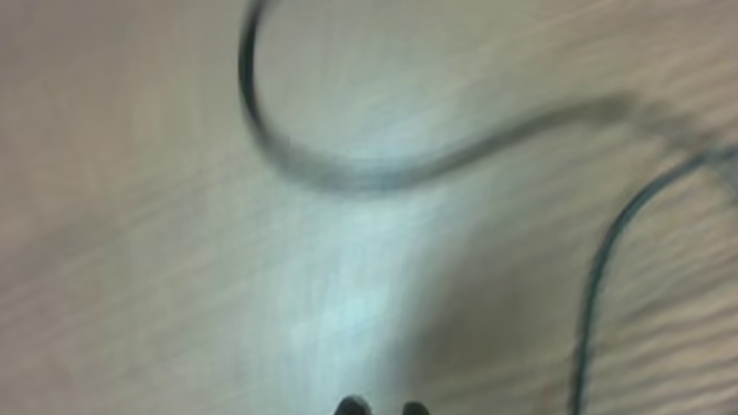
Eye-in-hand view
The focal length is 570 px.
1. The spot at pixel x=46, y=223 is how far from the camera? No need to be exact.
Roughly 24 centimeters.
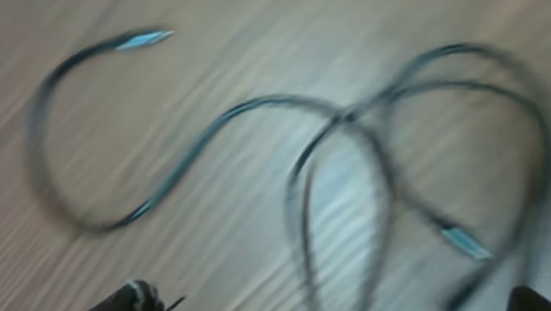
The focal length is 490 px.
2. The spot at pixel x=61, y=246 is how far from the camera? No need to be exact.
Roughly 38 centimeters.
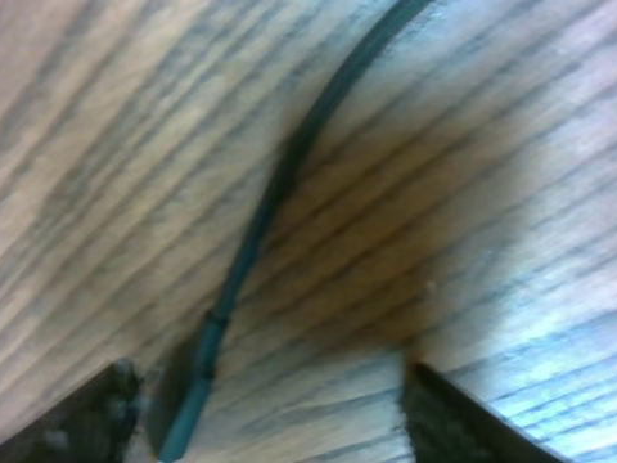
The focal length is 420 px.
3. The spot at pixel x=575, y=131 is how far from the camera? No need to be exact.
Roughly 8 centimeters.
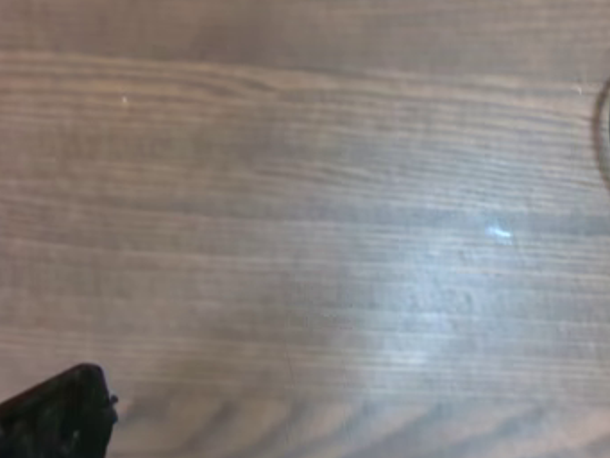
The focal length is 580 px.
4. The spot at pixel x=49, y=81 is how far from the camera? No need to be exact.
Roughly 30 centimeters.
